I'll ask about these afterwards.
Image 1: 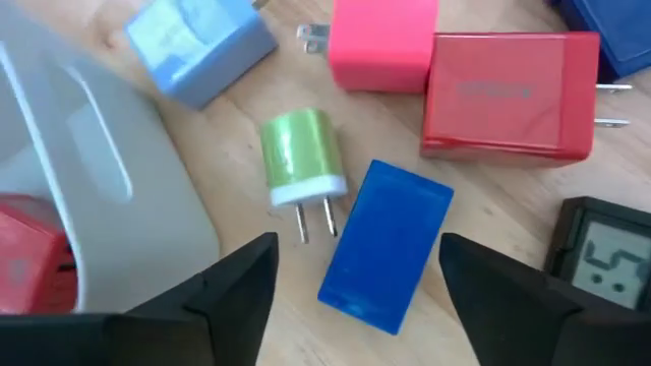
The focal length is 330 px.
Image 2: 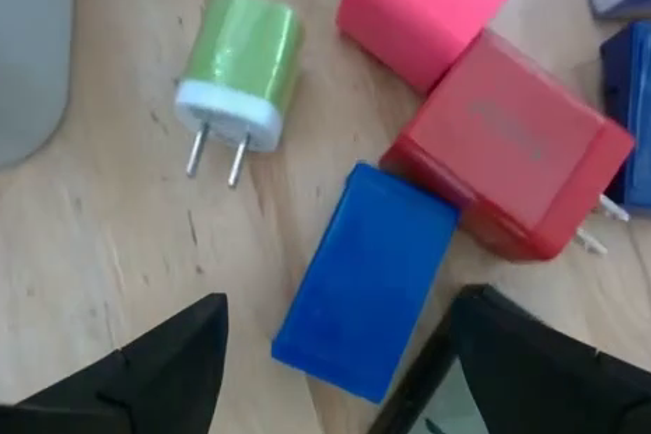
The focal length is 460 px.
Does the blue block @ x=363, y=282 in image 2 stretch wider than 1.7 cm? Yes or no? Yes
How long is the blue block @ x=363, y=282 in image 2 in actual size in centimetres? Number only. 6.1
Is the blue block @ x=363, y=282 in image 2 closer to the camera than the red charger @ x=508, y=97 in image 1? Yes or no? No
